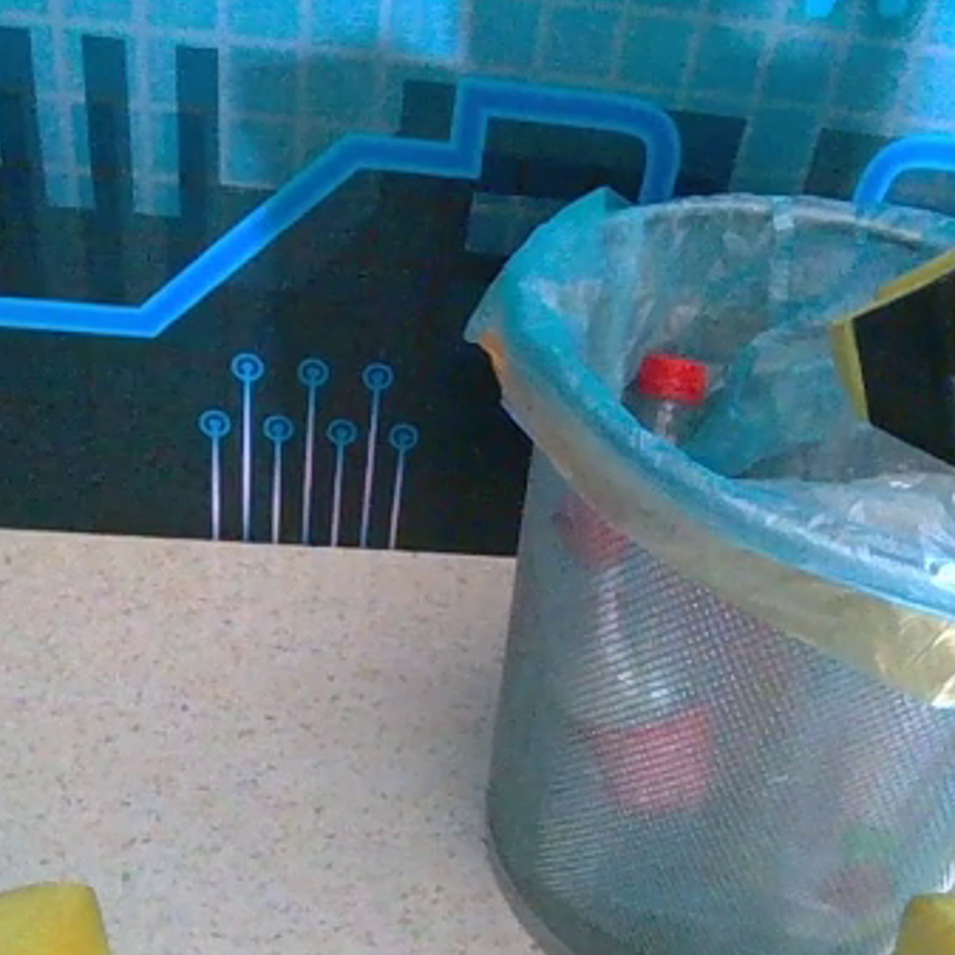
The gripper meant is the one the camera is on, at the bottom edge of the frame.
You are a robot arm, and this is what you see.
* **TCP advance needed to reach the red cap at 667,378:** 40.1 centimetres
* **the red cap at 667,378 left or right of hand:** Right
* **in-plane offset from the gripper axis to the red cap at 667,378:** Right: 7.3 centimetres, down: 8.3 centimetres
